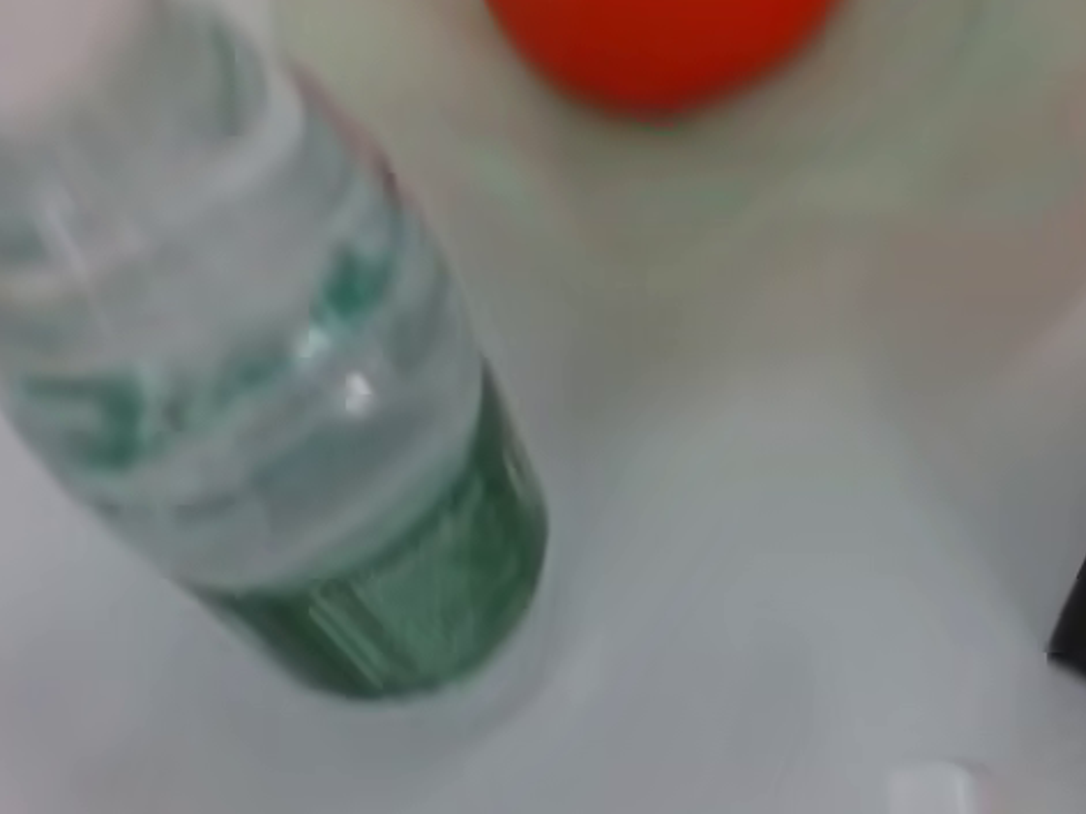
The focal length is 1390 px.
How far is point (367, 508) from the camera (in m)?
0.19
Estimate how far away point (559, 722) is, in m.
0.27
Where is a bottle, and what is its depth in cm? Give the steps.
Location: (305, 400)
Edges: (6, 412), (389, 168)
Apparent span = √((389 − 6)² + (412 − 168)²) = 454 px
Actual span ≈ 5.6 cm
Distance = focal length × actual span / apparent span = 1390 × 5.6 / 454 = 17.1 cm
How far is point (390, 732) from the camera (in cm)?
27.4
